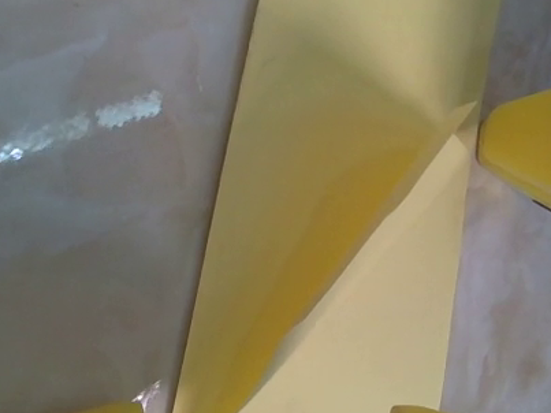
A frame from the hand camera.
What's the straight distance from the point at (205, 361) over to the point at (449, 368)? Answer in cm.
about 10.1 cm

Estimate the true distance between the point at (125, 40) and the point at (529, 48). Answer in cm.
about 15.8 cm

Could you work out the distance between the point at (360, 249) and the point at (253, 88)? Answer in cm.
about 5.1 cm

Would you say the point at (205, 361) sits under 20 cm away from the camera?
yes

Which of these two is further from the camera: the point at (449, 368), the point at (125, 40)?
the point at (449, 368)

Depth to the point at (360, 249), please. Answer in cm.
about 13.5 cm

